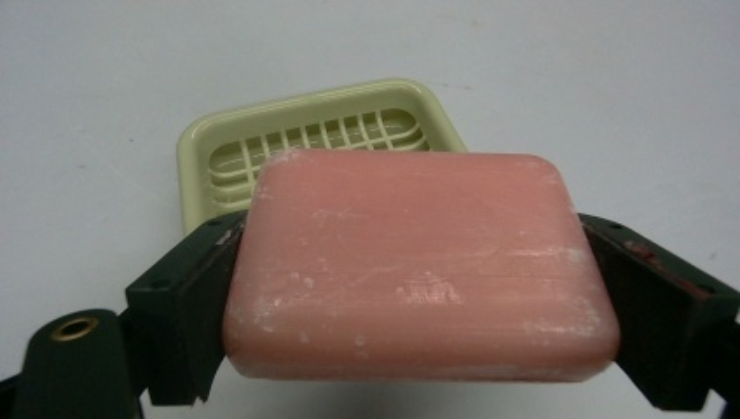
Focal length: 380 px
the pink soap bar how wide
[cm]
4.8 centimetres.
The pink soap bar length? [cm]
7.0 centimetres.
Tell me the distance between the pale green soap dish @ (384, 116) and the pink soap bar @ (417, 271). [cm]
13.9 centimetres.
